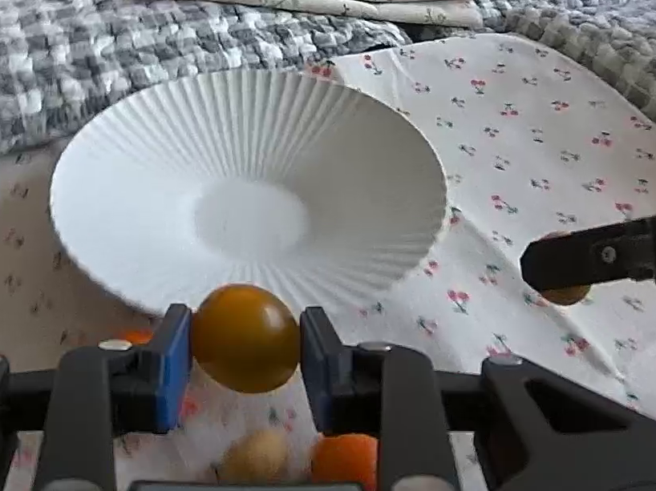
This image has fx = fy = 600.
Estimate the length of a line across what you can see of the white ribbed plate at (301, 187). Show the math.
Real span ≈ 21.1 cm
Opposite edges: (51, 191), (446, 191)
Span in the image = 446 − 51 = 395 px
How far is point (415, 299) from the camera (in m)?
0.300
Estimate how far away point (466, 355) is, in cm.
27.0
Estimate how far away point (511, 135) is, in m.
0.407
